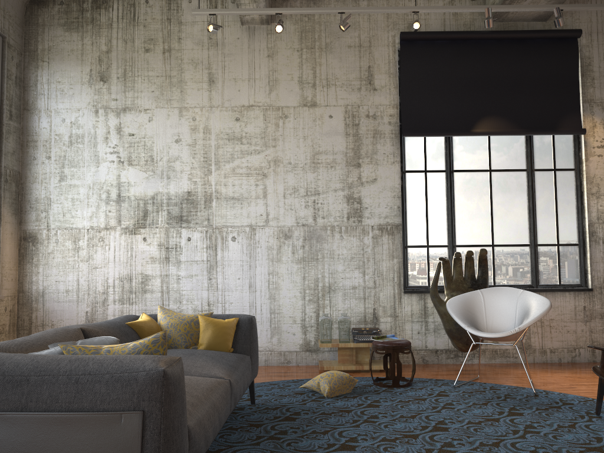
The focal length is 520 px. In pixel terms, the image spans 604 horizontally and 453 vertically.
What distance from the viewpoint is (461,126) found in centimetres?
711

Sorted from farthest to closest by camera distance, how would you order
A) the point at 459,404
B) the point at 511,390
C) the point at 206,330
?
the point at 511,390
the point at 459,404
the point at 206,330

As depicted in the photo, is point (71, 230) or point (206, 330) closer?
point (206, 330)

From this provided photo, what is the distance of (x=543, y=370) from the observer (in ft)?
20.8

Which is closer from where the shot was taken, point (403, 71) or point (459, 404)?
point (459, 404)

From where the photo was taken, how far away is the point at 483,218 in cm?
717

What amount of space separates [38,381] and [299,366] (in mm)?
5054

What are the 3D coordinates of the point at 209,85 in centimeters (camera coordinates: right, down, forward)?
(-127, -218, 720)

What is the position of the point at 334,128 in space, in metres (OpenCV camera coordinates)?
(0.44, -1.57, 7.15)

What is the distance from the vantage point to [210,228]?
7067mm

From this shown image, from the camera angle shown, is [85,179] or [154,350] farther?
[85,179]

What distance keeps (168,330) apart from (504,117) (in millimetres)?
5355

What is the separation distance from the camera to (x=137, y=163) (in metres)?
7.13

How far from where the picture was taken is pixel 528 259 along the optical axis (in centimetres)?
713

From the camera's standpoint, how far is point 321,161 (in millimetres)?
7120

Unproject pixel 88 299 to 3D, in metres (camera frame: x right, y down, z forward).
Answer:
(-2.86, 0.75, 7.00)

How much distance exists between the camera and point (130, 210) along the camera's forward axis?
279 inches

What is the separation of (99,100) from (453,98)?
4.85 m

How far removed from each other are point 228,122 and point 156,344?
5315 mm

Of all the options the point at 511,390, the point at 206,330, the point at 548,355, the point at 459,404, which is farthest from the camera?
the point at 548,355

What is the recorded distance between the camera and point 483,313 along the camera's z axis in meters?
5.82

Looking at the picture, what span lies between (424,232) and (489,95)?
2080mm

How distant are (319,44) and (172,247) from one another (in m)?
3.44
